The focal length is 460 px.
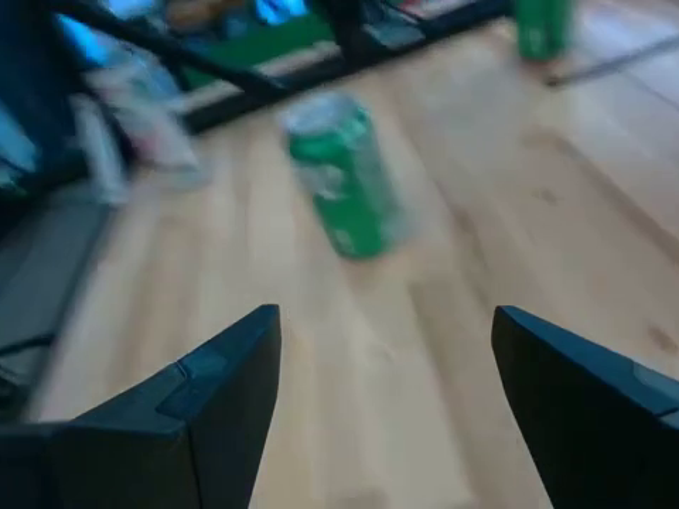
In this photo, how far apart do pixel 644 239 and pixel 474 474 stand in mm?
192

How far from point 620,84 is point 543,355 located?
17.72 inches

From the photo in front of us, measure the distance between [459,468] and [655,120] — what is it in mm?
331

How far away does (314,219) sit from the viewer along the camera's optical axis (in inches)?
17.23

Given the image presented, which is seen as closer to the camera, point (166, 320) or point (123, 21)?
point (166, 320)

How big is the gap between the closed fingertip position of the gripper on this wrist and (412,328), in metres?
0.210

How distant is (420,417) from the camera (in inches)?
10.53

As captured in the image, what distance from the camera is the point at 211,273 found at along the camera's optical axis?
0.435 metres

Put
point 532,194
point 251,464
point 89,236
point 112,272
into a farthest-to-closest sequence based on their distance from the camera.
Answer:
1. point 89,236
2. point 112,272
3. point 532,194
4. point 251,464

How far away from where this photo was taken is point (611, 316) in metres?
0.270

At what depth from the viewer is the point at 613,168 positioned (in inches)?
13.87

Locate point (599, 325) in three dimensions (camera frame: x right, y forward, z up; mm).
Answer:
(155, 267, -43)

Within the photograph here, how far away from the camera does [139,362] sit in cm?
38.2

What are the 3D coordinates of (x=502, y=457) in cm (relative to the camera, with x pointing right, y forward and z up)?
(8.6, 23.7, -10.6)

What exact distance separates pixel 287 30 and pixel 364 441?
1.388 meters

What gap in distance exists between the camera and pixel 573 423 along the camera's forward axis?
0.244ft

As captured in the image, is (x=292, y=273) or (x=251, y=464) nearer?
(x=251, y=464)

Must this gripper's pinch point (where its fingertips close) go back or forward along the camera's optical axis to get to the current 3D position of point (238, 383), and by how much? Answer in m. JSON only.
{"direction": "back", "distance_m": 0.034}

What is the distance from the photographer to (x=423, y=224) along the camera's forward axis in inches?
15.05

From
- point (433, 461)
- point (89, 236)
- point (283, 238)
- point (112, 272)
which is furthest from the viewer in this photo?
point (89, 236)

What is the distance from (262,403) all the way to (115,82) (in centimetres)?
48.9

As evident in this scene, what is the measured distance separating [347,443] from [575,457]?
0.216 m

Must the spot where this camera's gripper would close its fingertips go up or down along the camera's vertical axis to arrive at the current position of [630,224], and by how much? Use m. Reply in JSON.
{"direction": "up", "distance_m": 0.039}

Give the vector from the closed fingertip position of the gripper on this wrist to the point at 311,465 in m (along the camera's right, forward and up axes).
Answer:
(-0.031, 0.162, -0.106)

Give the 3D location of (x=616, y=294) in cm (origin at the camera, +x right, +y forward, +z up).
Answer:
(17.2, 27.8, -2.5)

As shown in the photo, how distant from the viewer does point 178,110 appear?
73.0cm

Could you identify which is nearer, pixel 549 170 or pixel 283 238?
pixel 549 170
